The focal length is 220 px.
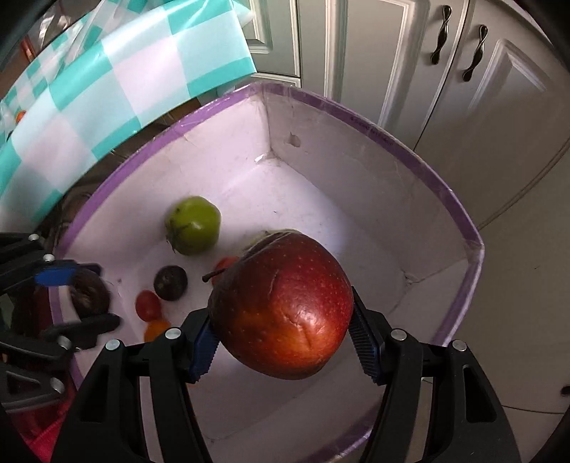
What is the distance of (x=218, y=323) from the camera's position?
80 mm

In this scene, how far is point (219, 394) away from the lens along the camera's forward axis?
0.178 meters

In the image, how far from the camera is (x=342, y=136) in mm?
173

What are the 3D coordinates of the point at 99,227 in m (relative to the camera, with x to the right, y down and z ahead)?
(-0.194, -0.009, 0.166)

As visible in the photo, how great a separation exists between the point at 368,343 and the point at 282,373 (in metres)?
0.035

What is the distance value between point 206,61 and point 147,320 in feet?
0.846

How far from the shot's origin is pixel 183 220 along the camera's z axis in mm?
189

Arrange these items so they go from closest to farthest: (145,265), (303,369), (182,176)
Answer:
(303,369) < (182,176) < (145,265)

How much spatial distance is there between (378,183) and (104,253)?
0.978 feet

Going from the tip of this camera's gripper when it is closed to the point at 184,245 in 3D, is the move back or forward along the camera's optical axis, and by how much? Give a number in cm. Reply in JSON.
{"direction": "forward", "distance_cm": 6.6}

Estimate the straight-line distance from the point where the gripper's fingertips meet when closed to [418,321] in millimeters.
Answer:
99

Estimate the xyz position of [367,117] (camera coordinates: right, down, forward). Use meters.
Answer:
(0.175, -0.257, 0.401)

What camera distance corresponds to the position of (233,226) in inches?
9.67

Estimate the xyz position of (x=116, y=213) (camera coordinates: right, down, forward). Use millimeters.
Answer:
(-175, -23, 175)

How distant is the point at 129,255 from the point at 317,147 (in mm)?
254

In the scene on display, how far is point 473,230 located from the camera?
106 millimetres

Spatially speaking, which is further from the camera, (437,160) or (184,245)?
(437,160)

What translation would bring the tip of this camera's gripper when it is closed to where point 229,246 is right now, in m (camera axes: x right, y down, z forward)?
(-0.065, -0.026, 0.108)

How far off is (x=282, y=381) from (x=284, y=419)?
0.041 m

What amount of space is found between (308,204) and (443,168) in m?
0.362

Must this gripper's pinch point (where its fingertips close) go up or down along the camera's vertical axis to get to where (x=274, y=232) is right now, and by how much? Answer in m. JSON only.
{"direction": "up", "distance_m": 0.041}

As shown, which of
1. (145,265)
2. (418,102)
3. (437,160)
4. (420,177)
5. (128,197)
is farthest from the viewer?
(437,160)

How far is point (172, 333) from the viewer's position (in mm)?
73

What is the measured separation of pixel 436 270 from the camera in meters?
0.155

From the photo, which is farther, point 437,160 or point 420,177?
point 437,160

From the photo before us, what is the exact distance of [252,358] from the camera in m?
0.072

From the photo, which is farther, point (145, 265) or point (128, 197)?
point (145, 265)
